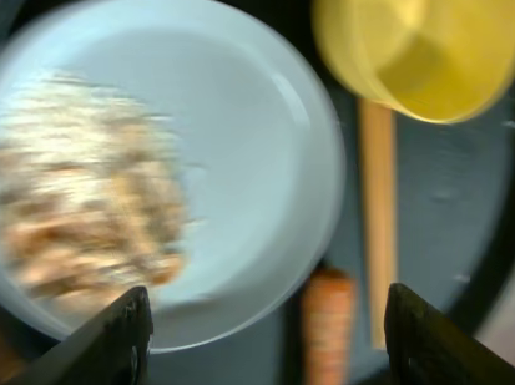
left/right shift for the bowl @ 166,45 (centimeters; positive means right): -5.4
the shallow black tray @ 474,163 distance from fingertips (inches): 9.5
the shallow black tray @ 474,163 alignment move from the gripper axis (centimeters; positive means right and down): (14.4, 5.4)
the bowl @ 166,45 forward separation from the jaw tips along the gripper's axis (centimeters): 14.4
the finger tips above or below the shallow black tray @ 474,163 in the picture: below
